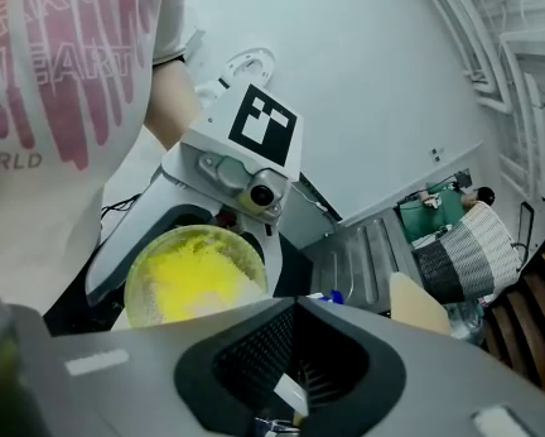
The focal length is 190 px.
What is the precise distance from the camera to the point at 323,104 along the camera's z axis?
1.654 m

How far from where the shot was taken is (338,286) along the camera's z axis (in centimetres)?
77.9

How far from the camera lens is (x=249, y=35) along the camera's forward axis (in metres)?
1.379

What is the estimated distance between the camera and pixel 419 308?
0.404 meters

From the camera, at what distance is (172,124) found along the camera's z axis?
0.250 metres

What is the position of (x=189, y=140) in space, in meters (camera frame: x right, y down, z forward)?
(-0.058, -0.052, 0.122)

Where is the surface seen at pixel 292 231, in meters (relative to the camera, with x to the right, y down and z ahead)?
(0.204, 0.141, 2.007)

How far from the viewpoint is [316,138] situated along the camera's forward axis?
1.895 meters

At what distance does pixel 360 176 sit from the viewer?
2.047 m

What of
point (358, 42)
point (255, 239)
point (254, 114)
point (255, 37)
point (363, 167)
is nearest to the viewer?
point (254, 114)

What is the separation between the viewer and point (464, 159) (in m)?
1.527

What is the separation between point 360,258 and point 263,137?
2.615 ft

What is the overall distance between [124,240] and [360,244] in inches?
35.50

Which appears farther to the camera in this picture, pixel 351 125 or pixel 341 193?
pixel 341 193

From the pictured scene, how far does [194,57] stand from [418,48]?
7.361 ft

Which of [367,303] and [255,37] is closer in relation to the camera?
[367,303]

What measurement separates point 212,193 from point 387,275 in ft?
2.357

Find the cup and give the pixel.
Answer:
[194, 277]
